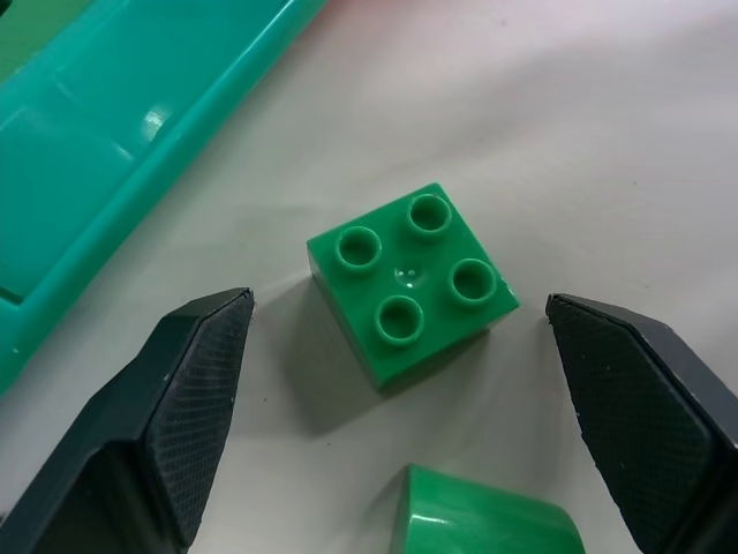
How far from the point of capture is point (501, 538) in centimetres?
7.7

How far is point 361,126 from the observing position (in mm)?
121

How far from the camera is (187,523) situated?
66mm

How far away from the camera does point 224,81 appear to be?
100 mm

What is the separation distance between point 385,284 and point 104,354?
2.48 inches

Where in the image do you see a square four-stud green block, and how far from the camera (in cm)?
(412, 284), 8.9 cm

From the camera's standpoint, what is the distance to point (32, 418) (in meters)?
0.093

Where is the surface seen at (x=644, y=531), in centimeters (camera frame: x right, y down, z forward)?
(4.2, 3.8, 6.8)

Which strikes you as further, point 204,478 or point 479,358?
point 479,358

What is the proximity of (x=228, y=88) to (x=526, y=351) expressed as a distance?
8.9 centimetres

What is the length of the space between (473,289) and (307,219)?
4.5 centimetres

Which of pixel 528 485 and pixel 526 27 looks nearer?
pixel 528 485

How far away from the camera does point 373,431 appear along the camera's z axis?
0.316 ft

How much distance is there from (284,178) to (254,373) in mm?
49

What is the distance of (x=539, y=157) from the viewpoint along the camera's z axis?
0.119m

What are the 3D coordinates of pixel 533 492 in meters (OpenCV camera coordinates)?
(0.033, 0.043, 0.091)

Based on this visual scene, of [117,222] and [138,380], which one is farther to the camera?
[117,222]

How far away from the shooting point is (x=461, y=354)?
103 millimetres
